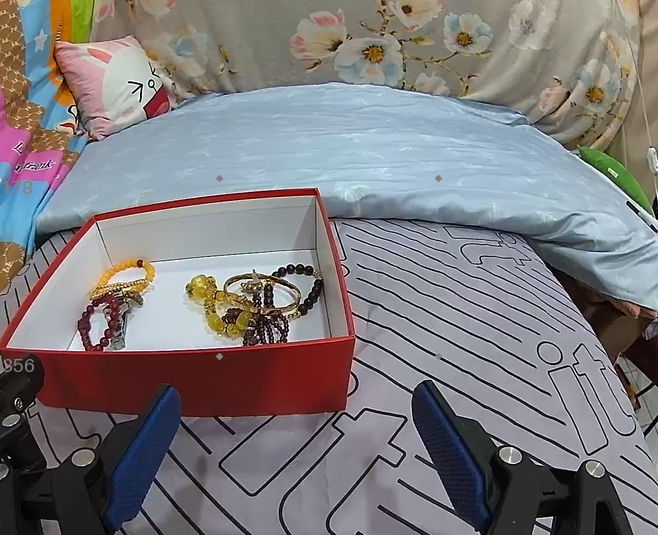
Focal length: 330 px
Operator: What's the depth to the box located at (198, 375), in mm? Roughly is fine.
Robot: approximately 151mm
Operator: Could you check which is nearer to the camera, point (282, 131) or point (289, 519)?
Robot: point (289, 519)
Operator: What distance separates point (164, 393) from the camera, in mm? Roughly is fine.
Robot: approximately 94mm
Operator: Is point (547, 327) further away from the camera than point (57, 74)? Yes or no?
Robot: no
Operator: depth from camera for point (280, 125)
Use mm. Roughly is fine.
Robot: approximately 637mm
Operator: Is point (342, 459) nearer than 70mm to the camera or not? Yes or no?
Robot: no
